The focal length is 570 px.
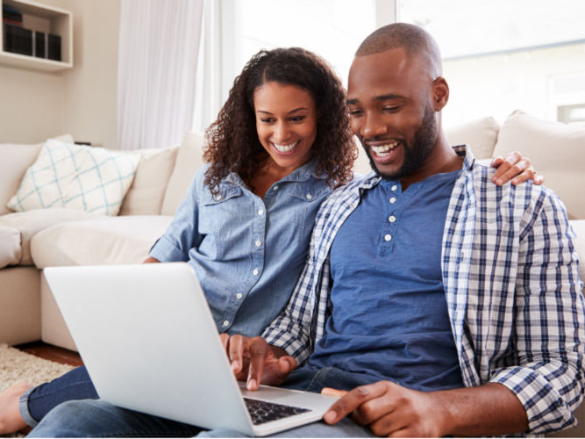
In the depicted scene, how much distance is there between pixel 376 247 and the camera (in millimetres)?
1010

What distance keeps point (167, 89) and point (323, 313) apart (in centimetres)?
259

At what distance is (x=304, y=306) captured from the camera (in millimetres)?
1124

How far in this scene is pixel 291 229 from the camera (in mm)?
1185

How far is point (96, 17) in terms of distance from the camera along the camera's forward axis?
12.9 ft

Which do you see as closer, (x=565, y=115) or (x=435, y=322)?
(x=435, y=322)

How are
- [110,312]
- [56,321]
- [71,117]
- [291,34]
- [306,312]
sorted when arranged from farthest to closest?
[71,117] > [291,34] > [56,321] > [306,312] > [110,312]

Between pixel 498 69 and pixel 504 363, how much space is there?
2.14 meters

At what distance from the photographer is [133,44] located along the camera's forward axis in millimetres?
3554

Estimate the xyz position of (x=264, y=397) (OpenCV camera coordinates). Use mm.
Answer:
(-40, 252, 804)

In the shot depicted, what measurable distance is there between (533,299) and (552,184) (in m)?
0.74

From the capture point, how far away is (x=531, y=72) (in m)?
2.66

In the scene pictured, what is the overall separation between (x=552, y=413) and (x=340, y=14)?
271cm

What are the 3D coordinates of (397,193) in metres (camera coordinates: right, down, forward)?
(0.20, -0.05, 1.06)

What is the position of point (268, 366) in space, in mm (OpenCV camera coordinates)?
(-40, 247, 955)

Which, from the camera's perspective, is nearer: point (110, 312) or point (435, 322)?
point (110, 312)

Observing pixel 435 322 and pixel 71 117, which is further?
pixel 71 117

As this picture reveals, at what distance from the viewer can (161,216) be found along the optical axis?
2.53 metres

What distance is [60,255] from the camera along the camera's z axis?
2.10m

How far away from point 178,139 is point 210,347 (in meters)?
2.86

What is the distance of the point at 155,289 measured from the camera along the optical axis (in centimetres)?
63

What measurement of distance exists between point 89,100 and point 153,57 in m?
0.83

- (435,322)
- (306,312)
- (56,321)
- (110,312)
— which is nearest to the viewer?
(110,312)
